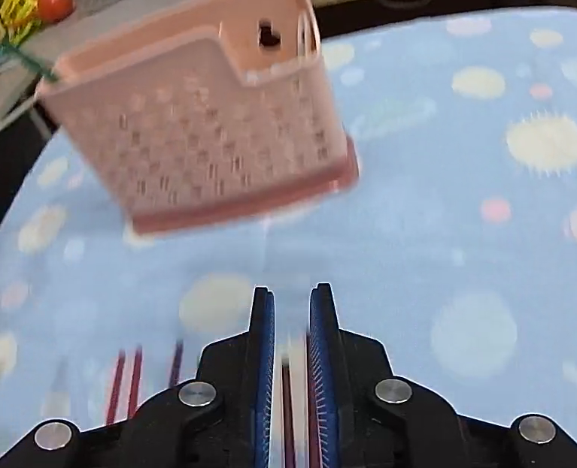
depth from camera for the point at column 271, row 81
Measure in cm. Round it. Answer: 26
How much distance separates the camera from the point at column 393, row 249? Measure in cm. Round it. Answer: 28
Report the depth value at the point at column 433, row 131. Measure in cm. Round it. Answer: 34
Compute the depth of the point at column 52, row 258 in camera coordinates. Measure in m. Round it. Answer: 0.38
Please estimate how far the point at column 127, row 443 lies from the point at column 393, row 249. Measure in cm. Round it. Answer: 24
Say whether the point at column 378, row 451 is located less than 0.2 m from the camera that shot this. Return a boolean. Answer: true
